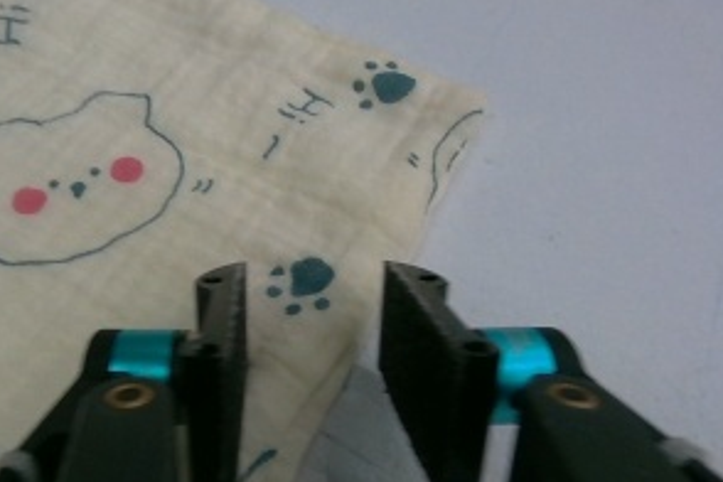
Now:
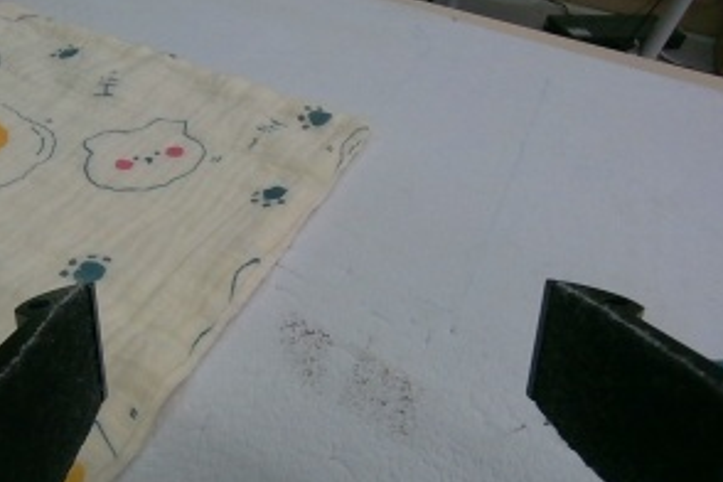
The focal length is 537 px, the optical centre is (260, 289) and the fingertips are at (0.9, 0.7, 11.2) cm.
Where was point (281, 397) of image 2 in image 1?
out of view
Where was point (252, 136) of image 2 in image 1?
[270, 129]
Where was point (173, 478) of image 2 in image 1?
out of view
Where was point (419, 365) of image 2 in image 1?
out of view
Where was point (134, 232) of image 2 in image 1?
[41, 373]
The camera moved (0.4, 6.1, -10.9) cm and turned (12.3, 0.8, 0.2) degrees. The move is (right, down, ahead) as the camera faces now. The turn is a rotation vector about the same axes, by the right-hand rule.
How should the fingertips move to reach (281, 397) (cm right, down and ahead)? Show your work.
In image 1: out of view, so can't triangulate
Depth by eye ≈ 16.3 cm
Right of the camera = (x − centre x) × depth / focal length = (281 − 260) × 16.3 / 537 = 0.6 cm
Down from the camera = (y − centre y) × depth / focal length = (397 − 289) × 16.3 / 537 = 3.3 cm
From the fingertips = (right, down, depth) − fingertips = (0.6, 3.3, 16.3) − (0.9, 0.7, 11.2) = (-0.3, 2.6, 5.1) cm
Is that point where the fingertips would close? no
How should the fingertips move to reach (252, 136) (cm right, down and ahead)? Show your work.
In image 1: (270, 129)
Lens distortion: small
Without the rotation = (270, 129) rotated by (-12.3, -0.8, -0.2) degrees = (262, 249)
Shift in y = 249 − 136 = 113 px
Pixels from centre = 249 − 289 = -40 px
Depth = (focal length × move down − pixels from centre × move ahead) / shift = (537 × 6.1 − (-40) × (-10.9)) / 113 = (3275.7 − 436) / 113 = 2839.7 / 113 = 25.1 cm
Right of the camera = (x − centre x) × depth / focal length = (252 − 260) × 25.1 / 537 = -0.4 cm
Down from the camera = (y − centre y) × depth / focal length = (136 − 289) × 25.1 / 537 = -7.2 cm
From the fingertips = (right, down, depth) − fingertips = (-0.4, -7.2, 25.1) − (0.9, 0.7, 11.2) = (-1.3, -7.9, 13.9) cm
Is that point where the fingertips would close? no
